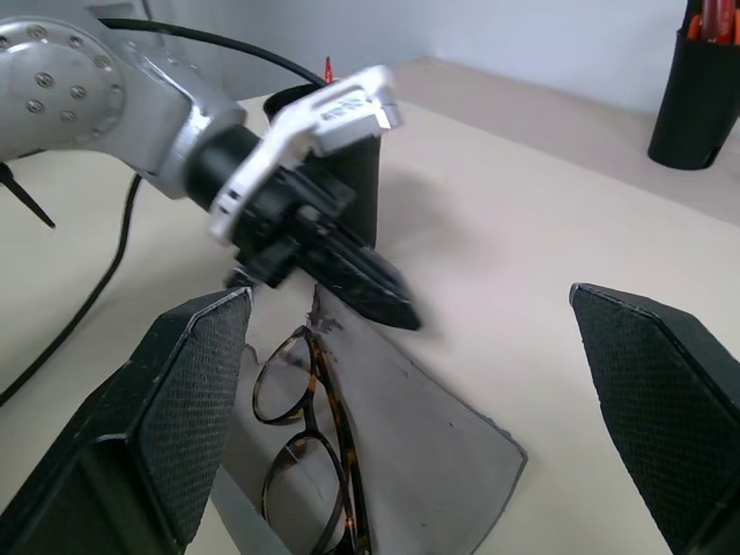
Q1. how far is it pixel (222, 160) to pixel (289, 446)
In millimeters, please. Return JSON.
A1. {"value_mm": 149}

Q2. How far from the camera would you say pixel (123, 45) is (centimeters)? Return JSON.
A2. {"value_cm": 20.1}

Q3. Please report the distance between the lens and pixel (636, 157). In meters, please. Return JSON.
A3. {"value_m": 0.474}

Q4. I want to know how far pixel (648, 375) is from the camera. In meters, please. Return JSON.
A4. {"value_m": 0.074}

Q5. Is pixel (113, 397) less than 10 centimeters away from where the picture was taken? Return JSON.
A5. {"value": true}

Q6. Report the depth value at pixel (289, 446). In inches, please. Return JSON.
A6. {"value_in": 9.1}

